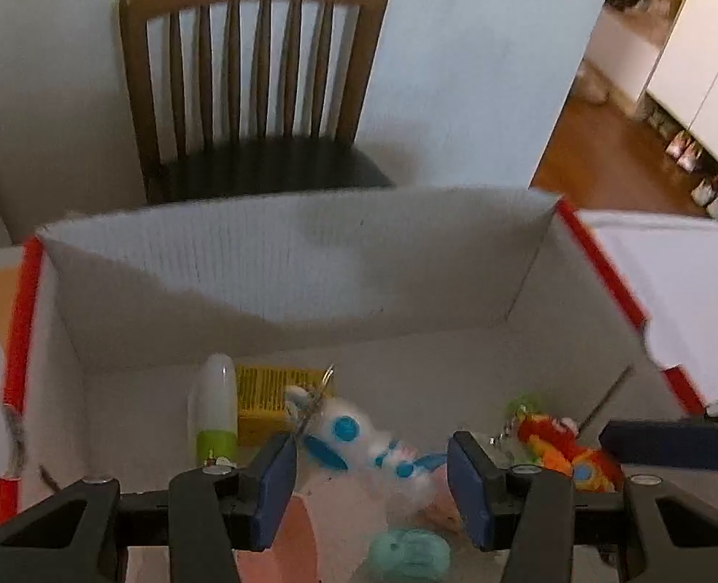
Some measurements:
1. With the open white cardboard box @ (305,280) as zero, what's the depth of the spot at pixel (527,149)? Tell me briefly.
I'd say 39.5 inches.
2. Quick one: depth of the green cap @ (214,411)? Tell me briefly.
Depth: 9.3 inches.
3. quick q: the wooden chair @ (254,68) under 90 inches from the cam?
yes
